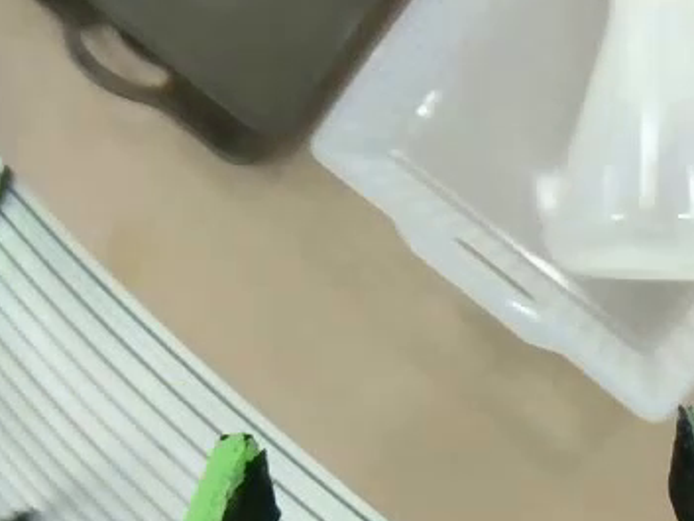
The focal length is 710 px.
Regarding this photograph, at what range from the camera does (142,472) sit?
67.0 cm

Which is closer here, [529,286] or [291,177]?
[529,286]

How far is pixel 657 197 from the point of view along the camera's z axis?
28.1cm

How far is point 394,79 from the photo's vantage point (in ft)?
1.166

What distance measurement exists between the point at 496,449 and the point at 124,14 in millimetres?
379

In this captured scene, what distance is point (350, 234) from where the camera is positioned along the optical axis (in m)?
0.424

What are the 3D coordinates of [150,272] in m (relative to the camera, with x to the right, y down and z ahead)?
(-0.135, 0.008, 0.477)

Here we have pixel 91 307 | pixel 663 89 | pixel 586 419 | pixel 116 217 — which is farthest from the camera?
pixel 91 307

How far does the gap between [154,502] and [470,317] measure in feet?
1.408

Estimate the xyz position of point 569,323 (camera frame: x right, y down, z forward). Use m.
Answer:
(0.106, 0.030, 0.328)

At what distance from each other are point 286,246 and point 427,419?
0.445 feet

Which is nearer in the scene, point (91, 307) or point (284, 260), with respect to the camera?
point (284, 260)

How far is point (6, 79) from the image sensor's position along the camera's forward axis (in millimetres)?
517

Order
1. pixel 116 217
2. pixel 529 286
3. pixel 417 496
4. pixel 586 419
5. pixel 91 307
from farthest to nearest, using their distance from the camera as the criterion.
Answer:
1. pixel 91 307
2. pixel 116 217
3. pixel 417 496
4. pixel 586 419
5. pixel 529 286

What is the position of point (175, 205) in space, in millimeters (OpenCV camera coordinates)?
(-114, -36, 466)

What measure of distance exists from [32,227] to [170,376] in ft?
0.738

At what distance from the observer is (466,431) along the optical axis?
411 mm

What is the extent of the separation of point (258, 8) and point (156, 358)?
0.352 metres

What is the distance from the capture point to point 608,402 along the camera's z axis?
1.247 ft

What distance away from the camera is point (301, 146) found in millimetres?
429

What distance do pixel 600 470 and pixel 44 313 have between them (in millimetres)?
566

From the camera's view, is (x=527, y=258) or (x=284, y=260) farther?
(x=284, y=260)

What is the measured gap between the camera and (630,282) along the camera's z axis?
366 millimetres
